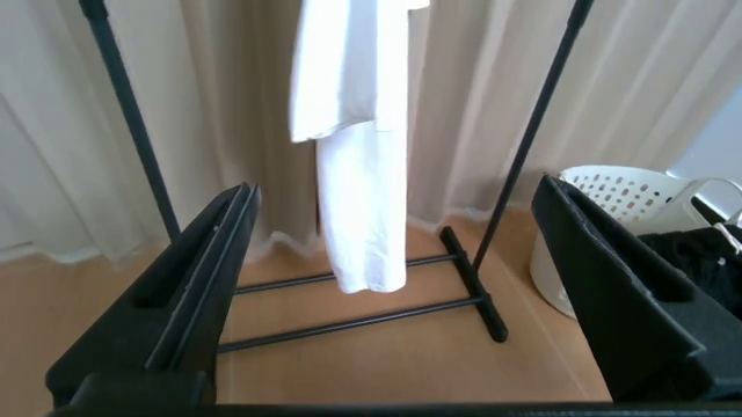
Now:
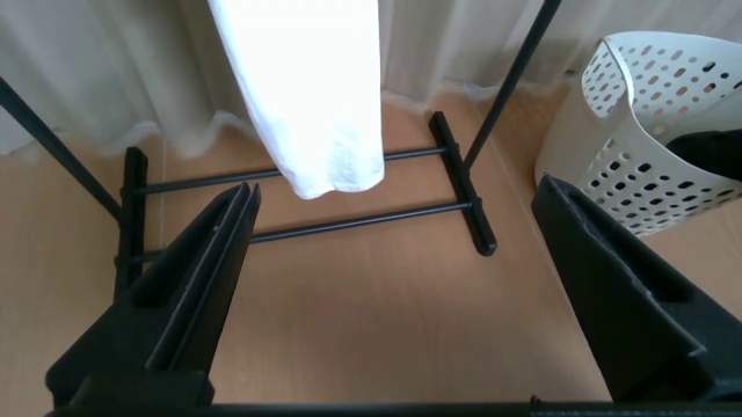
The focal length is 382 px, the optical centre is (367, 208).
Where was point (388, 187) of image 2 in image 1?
[412, 289]
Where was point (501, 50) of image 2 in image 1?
[496, 180]
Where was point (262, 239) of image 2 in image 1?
[310, 333]
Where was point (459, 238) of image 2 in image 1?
[475, 328]
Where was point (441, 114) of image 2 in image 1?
[449, 228]
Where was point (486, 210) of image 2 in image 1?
[495, 303]
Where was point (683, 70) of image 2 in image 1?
[627, 190]
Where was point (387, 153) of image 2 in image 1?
[409, 260]
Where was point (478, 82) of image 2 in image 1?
[478, 207]
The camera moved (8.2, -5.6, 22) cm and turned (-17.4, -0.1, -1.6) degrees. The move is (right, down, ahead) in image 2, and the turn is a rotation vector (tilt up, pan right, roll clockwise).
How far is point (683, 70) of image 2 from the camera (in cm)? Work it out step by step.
In image 1: (627, 190)
Lens distortion: small
Corrected for the turn = (627, 190) rotated by (17.4, 0.1, 1.6) degrees = (646, 76)
Disparity in x = 646 - 683 = -37 px
Pixels from centre = 646 - 367 = 279 px
Depth = (focal length * move right - pixels from centre * move ahead) / disparity = (382 * 8.2 - 279 * 22) / (-37) = (3132.4 - 6138) / (-37) = -3005.6 / (-37) = 81.2 cm
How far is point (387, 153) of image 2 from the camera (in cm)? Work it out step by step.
In image 1: (409, 260)
Lens distortion: small
Corrected for the turn = (409, 260) rotated by (17.4, 0.1, 1.6) degrees = (410, 144)
Disparity in x = 410 - 387 = 23 px
Pixels from centre = 410 - 367 = 43 px
Depth = (focal length * move right - pixels from centre * move ahead) / disparity = (382 * 8.2 - 43 * 22) / 23 = (3132.4 - 946) / 23 = 2186.4 / 23 = 95.1 cm
